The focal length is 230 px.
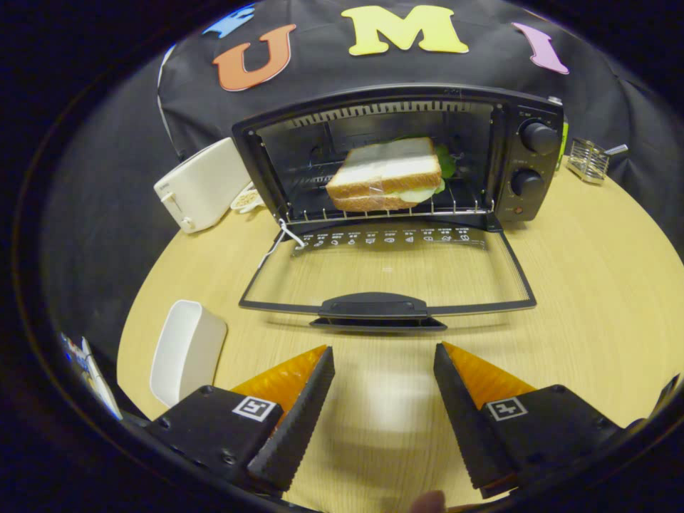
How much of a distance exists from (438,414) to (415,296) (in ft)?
0.420

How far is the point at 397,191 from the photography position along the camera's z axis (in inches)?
8.09

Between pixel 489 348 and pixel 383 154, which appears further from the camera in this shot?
pixel 383 154

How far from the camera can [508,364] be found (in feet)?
0.428

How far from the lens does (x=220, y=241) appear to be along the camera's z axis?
0.382 m

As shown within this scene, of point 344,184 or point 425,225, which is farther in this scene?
point 425,225

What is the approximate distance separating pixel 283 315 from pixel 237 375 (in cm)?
9.6

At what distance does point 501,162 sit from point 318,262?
0.792 feet

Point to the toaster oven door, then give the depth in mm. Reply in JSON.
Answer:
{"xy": [387, 274], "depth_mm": 234}

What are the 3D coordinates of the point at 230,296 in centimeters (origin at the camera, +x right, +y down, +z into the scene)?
(-15.1, 5.9, 27.5)

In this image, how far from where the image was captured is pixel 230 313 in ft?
0.833

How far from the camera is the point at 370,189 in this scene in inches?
8.32

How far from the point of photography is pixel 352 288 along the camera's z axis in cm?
23.3

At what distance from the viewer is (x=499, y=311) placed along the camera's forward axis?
0.464 ft

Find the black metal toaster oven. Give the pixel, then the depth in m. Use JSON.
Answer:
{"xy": [530, 143], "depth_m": 0.133}

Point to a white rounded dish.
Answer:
(187,349)

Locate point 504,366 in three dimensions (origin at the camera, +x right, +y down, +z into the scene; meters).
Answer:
(0.127, 0.106, 0.131)

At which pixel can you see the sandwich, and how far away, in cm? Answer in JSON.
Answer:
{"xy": [386, 174], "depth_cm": 20.2}

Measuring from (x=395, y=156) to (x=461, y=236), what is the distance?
0.428 feet

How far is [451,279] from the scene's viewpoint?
0.207 metres
